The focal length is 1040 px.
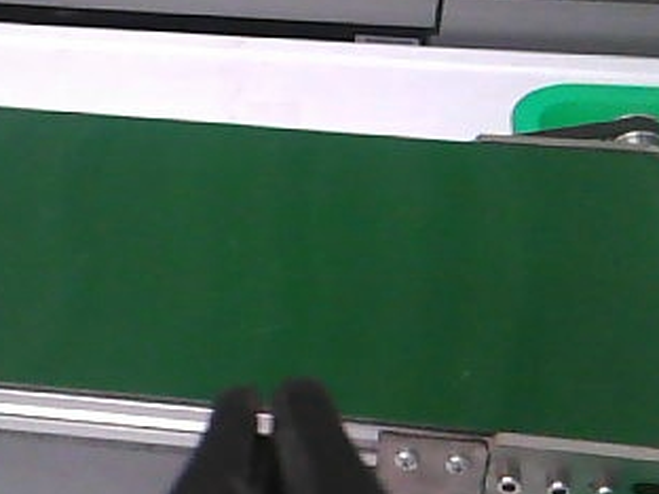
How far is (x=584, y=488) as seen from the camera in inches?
12.89

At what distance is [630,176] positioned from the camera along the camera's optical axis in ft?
1.385

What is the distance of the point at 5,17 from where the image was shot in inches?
24.56

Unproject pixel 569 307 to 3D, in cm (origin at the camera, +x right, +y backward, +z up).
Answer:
(8.3, -36.8, -2.0)

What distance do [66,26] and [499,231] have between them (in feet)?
1.133

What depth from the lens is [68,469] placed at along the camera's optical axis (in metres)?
0.375

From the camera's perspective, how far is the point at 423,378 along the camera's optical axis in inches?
13.48

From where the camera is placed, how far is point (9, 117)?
0.440m

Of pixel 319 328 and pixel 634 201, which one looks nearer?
pixel 319 328

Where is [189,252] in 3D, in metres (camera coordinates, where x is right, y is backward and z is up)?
(-0.052, -0.384, -0.002)

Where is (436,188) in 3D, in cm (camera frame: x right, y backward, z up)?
(4.2, -41.4, 2.3)

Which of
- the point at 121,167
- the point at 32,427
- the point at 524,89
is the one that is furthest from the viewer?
the point at 524,89

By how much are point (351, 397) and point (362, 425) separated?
11 millimetres

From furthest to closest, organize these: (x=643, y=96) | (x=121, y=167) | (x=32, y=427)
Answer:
(x=643, y=96)
(x=121, y=167)
(x=32, y=427)

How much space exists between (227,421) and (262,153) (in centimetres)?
33.0

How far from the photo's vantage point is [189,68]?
59.6 centimetres

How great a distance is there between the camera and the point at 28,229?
0.389 metres

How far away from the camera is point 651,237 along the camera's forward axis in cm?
39.6

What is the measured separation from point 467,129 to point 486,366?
0.238m

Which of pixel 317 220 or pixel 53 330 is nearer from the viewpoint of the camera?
pixel 53 330

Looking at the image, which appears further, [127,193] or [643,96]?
[643,96]

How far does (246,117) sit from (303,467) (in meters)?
0.481
